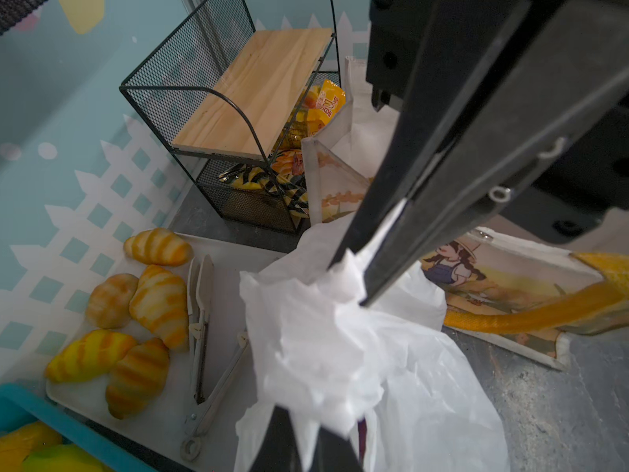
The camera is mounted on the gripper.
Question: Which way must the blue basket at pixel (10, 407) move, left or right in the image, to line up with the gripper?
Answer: Right.

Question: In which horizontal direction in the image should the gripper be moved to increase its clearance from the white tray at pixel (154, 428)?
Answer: Right.

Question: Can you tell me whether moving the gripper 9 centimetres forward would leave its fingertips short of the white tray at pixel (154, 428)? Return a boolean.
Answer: True

